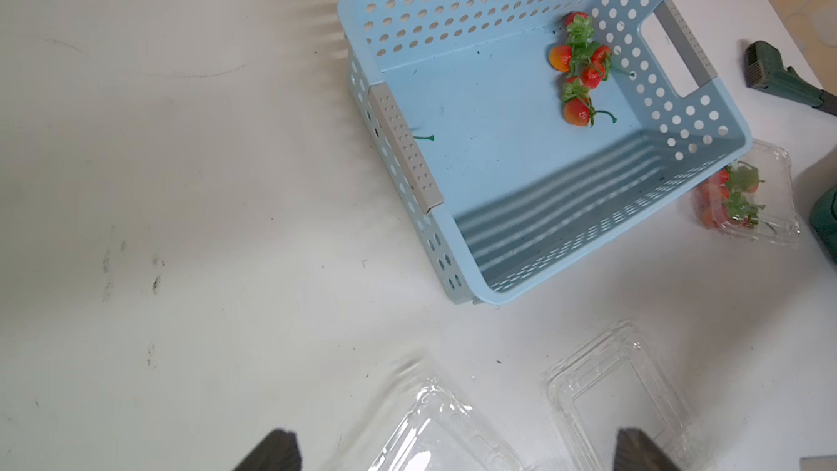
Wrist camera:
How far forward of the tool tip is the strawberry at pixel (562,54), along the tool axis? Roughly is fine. ~38 cm
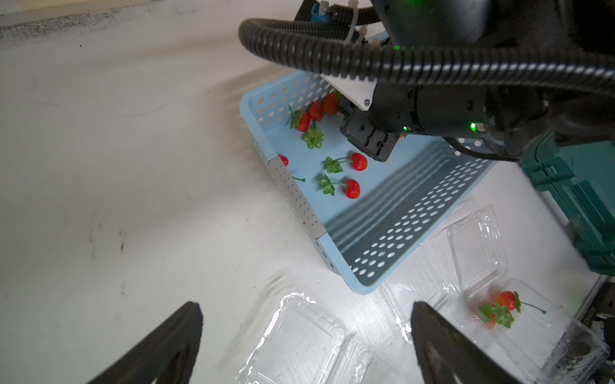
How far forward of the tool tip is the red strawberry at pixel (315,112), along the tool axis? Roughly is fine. ~25 cm
